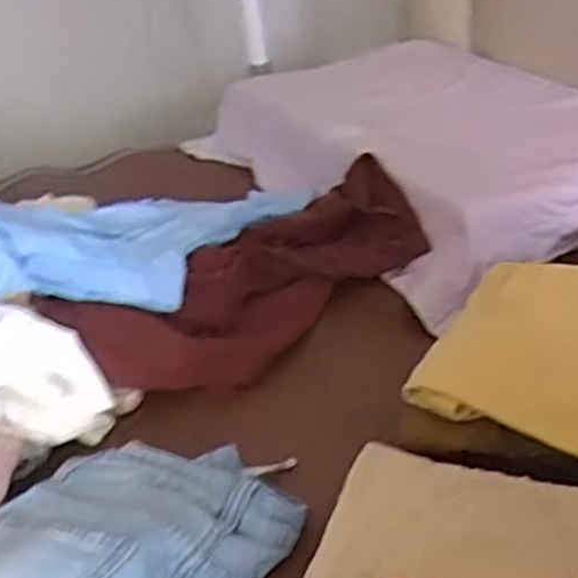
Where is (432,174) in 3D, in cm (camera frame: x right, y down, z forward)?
(16.7, -13.1, 95.6)

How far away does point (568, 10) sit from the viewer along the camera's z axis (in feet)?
2.653

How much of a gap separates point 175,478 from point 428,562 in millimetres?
210

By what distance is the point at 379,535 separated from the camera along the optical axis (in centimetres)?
54.7

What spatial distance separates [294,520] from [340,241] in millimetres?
407

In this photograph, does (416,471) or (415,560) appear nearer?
(415,560)

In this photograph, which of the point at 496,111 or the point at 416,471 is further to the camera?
the point at 496,111

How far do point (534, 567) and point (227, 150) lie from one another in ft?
2.940

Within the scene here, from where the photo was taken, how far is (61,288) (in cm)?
81.8

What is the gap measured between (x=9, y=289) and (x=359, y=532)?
434 millimetres

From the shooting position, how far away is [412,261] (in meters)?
0.920

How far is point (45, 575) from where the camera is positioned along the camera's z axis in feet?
1.727

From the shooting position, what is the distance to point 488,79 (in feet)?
4.252

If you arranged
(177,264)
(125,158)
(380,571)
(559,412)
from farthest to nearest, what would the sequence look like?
(125,158) → (177,264) → (559,412) → (380,571)

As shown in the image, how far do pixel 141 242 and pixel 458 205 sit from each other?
34.4 cm

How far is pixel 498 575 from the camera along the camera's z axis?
0.514 m

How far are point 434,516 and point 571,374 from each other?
179 millimetres

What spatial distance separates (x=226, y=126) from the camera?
1263 millimetres

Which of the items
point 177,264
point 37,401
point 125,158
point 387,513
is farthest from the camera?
point 125,158

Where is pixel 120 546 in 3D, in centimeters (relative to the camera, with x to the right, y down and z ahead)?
(-10.9, 16.8, 53.2)

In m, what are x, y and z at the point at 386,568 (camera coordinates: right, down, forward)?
(0.064, 0.183, 0.518)

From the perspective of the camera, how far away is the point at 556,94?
117.0 centimetres
